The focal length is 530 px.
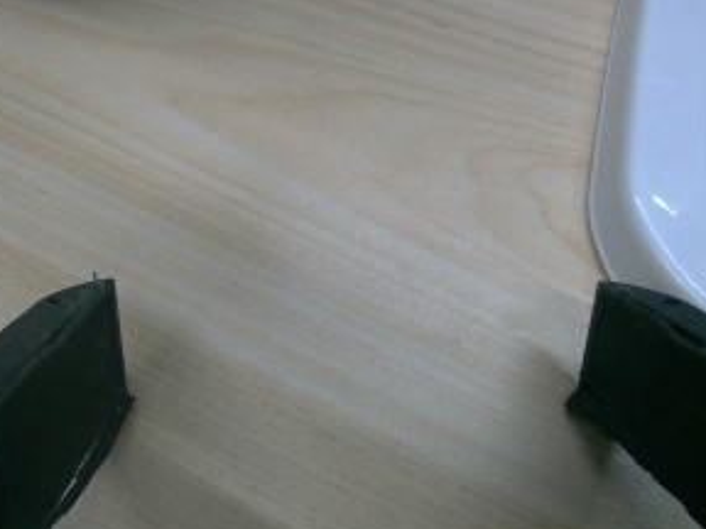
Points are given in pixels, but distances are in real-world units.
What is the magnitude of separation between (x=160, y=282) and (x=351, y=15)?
0.095 meters

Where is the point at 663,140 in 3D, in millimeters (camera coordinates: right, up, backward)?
(65, 26, -119)

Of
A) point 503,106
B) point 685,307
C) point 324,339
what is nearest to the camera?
point 685,307

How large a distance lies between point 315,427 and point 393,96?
85 mm

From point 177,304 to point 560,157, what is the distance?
0.094 meters

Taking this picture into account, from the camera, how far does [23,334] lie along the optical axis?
60 millimetres

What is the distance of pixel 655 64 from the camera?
13.1 centimetres

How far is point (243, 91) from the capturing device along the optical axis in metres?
0.135

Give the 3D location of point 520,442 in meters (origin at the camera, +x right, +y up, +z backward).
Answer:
(0.030, -0.032, -0.098)

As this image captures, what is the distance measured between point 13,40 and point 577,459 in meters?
0.169

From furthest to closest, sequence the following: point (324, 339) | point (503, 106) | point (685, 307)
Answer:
point (503, 106)
point (324, 339)
point (685, 307)

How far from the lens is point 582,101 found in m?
0.141

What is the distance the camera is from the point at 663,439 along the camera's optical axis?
0.251 feet

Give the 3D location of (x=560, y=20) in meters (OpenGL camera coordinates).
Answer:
(0.058, 0.069, -0.156)

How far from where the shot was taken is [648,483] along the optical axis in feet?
0.315

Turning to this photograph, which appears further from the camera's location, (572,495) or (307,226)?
(307,226)

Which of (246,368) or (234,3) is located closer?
(246,368)

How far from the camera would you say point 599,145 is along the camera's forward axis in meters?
0.131

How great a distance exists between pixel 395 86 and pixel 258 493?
0.102m

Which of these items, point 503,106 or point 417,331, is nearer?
point 417,331

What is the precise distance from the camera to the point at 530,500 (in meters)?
0.093

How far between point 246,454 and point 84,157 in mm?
79

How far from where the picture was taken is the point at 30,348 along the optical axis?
5.7 centimetres
